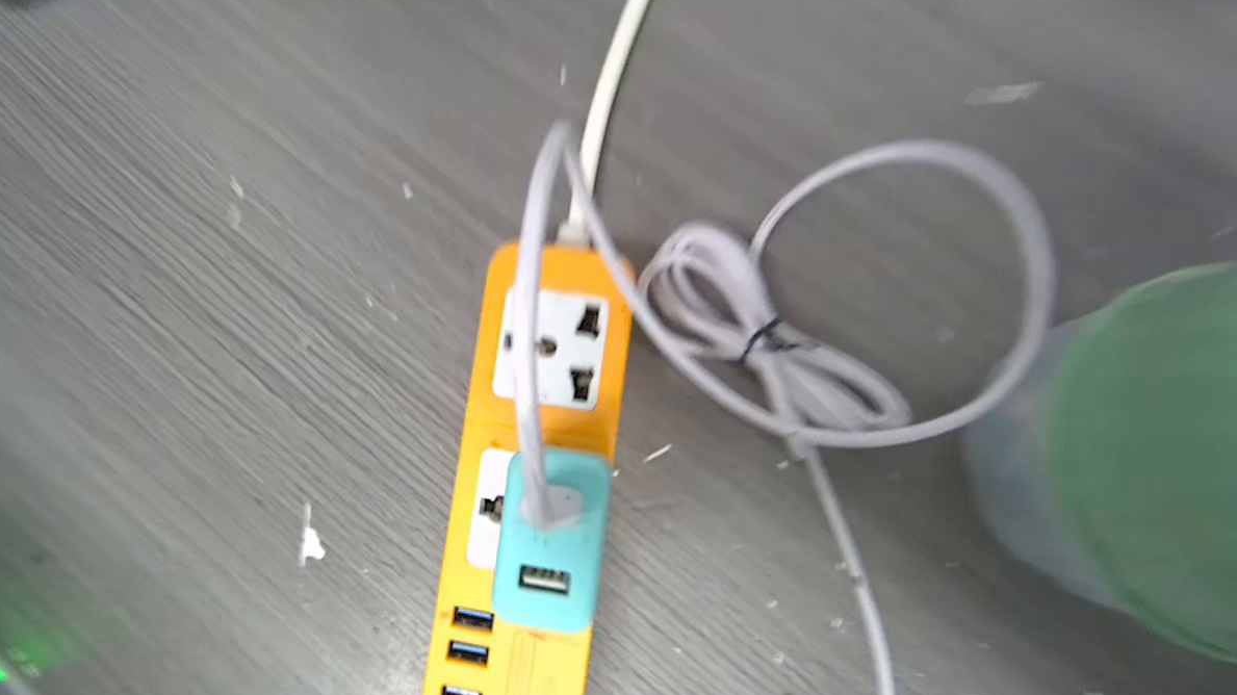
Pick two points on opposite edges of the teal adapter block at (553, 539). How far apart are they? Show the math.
Physical span ≈ 2.7 cm
Opposite edges: (501, 533), (603, 546)
Span in the image = √((603 − 501)² + (546 − 533)²) = 103 px
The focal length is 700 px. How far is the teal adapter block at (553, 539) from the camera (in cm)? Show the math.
Depth = focal length × physical span ÷ span in the image = 700 × 2.7 ÷ 103 = 18.3 cm
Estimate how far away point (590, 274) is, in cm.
22.8
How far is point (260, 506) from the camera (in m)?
0.26
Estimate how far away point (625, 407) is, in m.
0.25
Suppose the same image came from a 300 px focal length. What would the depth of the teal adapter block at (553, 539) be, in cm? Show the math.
Depth = focal length × physical span ÷ span in the image = 300 × 2.7 ÷ 103 = 7.9 cm
